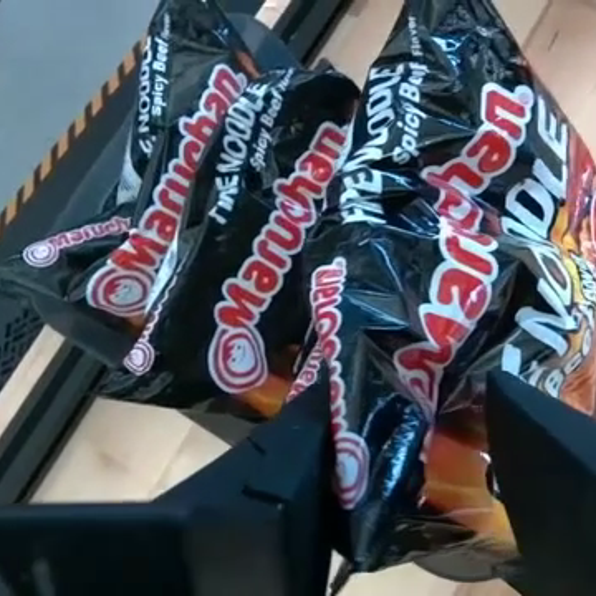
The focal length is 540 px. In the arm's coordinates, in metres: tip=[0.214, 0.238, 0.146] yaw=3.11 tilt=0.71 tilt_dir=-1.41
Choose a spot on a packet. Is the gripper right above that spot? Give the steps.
Packet: pixel (462, 247)
Spot straight below the gripper: (415, 397)
Gap right in the image ~ 0.011 m
Gap up in the image ~ 0.023 m
Image right, in the arm's axes = (cos(yaw), sin(yaw)) = (cos(3.11), sin(3.11)) = (-1.000, 0.032)
Image up, in the arm's axes = (-sin(yaw), cos(yaw)) = (-0.032, -1.000)
Move = gap right * image right + gap up * image up = 0.011 * (-1.000, 0.032) + 0.023 * (-0.032, -1.000) = (-0.012, -0.023) m
Target = tip + move = (0.214, 0.238) + (-0.012, -0.023) = (0.202, 0.215) m
Length of the move = sqrt((-0.012)**2 + (-0.023)**2) = 0.026 m
Lined up (within 0.02 m)? 0.026 >= 0.02, so no
